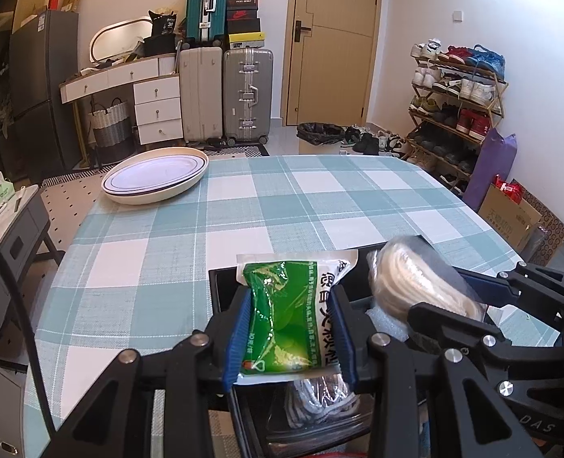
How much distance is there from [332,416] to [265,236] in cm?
21.3

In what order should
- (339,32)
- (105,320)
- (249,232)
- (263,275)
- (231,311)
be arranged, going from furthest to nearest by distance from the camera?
(339,32) → (249,232) → (105,320) → (263,275) → (231,311)

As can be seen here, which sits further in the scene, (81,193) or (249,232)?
(81,193)

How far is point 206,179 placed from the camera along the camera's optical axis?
40.8 centimetres

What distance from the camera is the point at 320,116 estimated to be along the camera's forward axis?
7.440 ft

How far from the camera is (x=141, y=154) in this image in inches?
16.74

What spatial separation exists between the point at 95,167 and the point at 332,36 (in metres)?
2.329

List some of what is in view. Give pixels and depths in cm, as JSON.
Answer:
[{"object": "green packet", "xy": [288, 315], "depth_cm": 11.3}, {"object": "checked tablecloth", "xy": [252, 210], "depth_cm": 33.8}]

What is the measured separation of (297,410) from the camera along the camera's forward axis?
12.3 cm

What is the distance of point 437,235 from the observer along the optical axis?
31.8 cm

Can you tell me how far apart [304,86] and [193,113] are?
1.085 meters

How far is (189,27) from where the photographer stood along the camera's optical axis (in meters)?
1.166

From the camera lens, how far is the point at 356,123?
7.830 ft

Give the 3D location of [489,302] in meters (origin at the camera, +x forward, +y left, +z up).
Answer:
(0.110, -0.131, -0.047)

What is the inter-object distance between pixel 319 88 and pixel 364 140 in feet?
2.537

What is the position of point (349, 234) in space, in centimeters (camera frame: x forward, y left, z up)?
(30.9, -8.6, -0.7)

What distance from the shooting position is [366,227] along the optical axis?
32.2 cm

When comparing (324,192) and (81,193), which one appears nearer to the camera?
(324,192)
